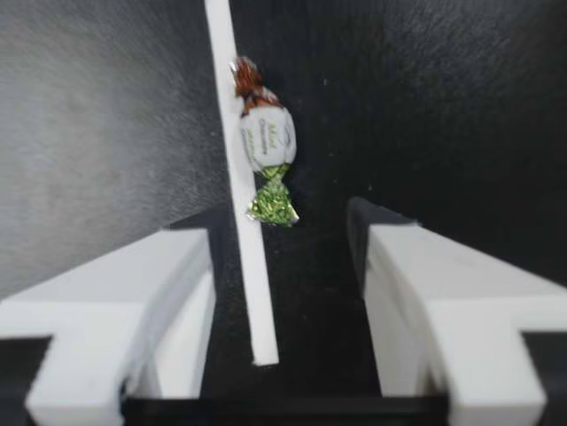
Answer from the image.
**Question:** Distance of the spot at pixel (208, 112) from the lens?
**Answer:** Roughly 226 millimeters

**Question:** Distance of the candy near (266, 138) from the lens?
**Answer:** Roughly 206 millimeters

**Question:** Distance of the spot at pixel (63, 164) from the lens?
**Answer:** Roughly 232 millimeters

